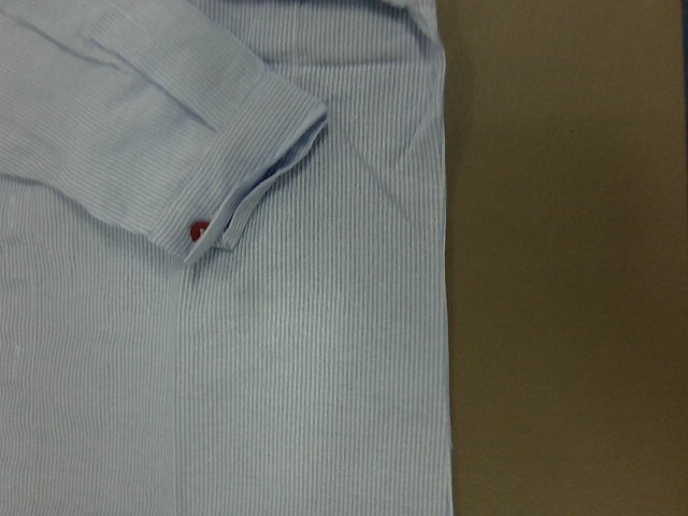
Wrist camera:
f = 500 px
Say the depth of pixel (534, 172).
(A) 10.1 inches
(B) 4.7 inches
(A)
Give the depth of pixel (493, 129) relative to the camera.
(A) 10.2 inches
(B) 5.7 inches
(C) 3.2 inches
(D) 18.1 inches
(A)
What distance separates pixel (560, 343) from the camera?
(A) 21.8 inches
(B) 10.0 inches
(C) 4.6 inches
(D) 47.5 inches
(B)
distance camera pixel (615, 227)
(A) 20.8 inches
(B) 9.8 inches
(B)
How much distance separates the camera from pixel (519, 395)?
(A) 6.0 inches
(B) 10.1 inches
(B)
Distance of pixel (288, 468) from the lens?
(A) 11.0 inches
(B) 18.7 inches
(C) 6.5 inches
(A)
